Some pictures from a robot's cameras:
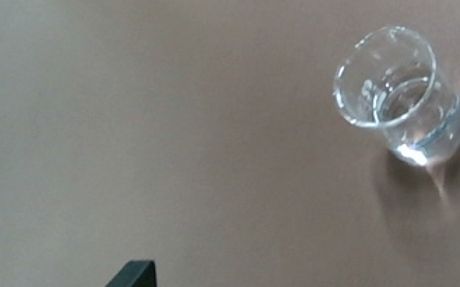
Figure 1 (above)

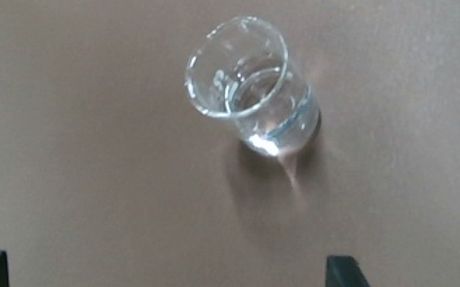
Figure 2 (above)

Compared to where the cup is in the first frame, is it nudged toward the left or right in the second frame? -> Left.
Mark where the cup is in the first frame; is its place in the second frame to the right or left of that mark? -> Left.
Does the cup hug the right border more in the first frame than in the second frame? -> Yes.
